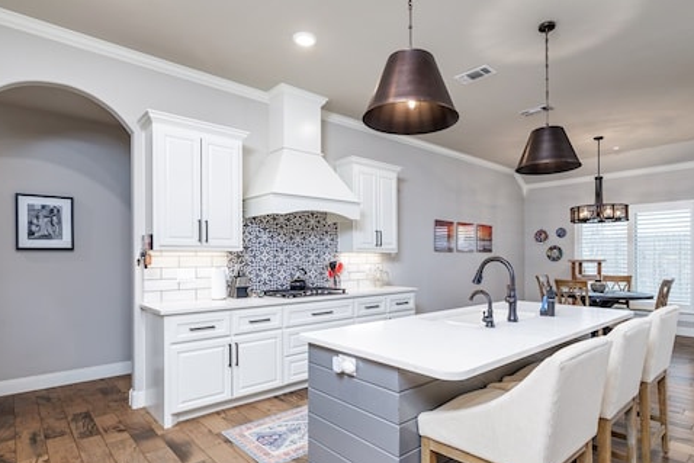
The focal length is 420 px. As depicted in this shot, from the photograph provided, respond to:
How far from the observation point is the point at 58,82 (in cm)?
338

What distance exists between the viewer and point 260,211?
13.0ft

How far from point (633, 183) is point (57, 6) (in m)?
7.80

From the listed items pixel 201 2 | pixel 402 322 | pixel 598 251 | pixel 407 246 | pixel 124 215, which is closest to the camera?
pixel 402 322

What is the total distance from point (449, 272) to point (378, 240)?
6.20 feet

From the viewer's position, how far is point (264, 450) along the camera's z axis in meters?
2.70

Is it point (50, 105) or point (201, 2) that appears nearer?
point (201, 2)

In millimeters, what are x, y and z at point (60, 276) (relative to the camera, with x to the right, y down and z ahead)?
(-2880, 472, 4396)

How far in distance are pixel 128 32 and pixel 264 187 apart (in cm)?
154

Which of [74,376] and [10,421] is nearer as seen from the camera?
[10,421]

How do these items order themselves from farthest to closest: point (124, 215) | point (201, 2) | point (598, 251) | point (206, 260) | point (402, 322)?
point (598, 251) → point (124, 215) → point (206, 260) → point (201, 2) → point (402, 322)

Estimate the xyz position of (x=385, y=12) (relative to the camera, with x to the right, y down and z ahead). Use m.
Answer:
(0.29, -1.55, 3.05)

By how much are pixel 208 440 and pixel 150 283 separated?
1.45 m

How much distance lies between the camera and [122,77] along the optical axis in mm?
3674

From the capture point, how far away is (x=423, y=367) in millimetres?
1434

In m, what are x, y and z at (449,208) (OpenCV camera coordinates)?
(1.61, -0.35, 6.42)

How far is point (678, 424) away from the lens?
9.50ft

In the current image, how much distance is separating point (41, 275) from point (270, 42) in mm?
3189

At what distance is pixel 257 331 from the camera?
11.7ft

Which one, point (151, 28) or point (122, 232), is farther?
point (122, 232)

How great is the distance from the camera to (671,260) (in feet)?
20.6

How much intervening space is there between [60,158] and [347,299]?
3.24m

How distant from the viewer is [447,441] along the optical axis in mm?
1527
